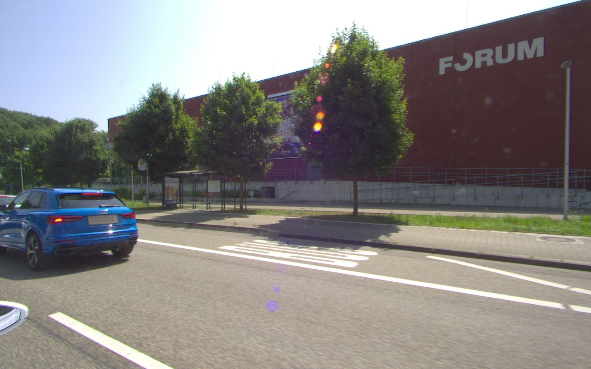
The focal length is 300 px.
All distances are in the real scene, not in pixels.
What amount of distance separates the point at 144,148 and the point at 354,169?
50.5ft

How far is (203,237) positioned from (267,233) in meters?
2.22

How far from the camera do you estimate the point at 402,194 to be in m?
22.6

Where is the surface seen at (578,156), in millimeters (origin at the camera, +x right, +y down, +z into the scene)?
(17360, -1955, 18548)

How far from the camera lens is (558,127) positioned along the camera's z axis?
19037 mm

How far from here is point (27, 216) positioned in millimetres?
6073

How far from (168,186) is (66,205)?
15606mm

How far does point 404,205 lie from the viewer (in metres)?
19.9

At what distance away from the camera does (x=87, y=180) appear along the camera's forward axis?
31.3 m

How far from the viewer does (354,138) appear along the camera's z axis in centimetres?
1291

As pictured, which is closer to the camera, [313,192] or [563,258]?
[563,258]

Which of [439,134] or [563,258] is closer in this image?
[563,258]

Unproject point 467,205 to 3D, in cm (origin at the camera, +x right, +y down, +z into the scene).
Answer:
(1072, 95, 1884)

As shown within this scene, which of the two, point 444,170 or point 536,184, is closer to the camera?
point 536,184

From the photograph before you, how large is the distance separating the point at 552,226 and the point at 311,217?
8.76 metres

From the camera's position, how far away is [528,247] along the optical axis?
24.9 feet

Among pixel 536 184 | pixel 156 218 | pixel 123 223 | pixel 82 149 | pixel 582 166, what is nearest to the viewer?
pixel 123 223

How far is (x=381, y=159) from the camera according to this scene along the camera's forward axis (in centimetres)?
1230

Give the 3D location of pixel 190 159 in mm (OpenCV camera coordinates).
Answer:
(-7707, -2182, 22056)

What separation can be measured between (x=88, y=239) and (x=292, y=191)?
22.3 m

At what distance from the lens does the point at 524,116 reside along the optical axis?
1995 cm

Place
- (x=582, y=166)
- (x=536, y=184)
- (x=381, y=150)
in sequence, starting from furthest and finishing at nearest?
(x=582, y=166) → (x=536, y=184) → (x=381, y=150)

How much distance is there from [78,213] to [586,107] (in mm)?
25694
